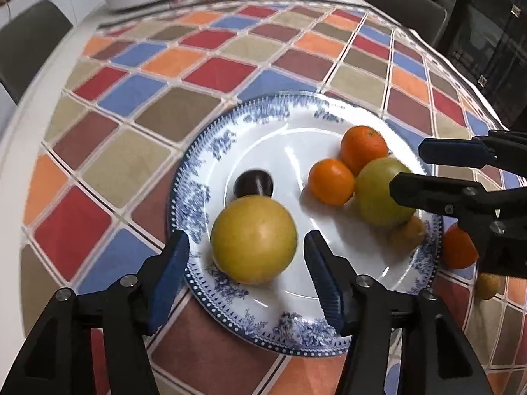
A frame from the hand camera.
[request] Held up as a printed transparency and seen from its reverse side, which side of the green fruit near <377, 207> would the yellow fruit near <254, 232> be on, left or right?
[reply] right
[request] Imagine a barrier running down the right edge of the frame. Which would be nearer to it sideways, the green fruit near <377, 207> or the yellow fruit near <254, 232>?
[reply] the green fruit
